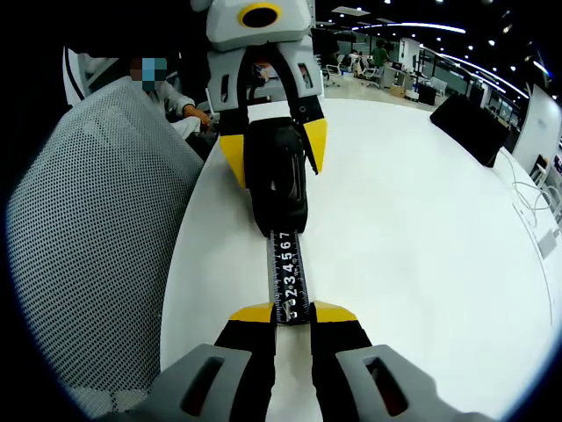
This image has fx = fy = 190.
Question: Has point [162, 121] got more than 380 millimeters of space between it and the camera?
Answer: No

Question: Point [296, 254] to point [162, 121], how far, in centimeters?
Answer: About 25 centimeters.

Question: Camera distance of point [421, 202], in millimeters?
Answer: It's roughly 182 millimeters from the lens.

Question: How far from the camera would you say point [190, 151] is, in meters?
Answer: It's 0.25 meters away.

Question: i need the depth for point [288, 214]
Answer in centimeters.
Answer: Approximately 14 centimeters.

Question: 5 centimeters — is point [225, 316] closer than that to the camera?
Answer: No

